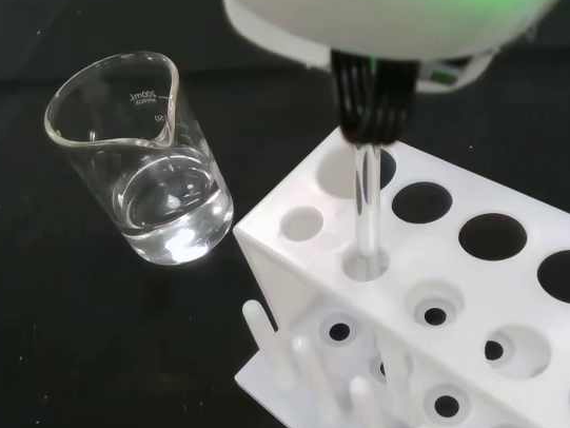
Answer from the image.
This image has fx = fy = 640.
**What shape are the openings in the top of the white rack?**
Round

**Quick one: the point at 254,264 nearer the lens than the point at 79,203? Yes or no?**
yes

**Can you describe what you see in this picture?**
My gripper is holding a clear glass tube in a hole of a white rack, with a glass beaker containing some clear liquid beside it on a black surface.

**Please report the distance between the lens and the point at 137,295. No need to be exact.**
The distance between the lens and the point at 137,295 is 35 cm.

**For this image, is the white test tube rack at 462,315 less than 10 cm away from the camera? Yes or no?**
no

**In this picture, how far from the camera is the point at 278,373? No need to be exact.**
The z-distance from the camera to the point at 278,373 is 28 cm.

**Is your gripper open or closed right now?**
Closed on a glass tube

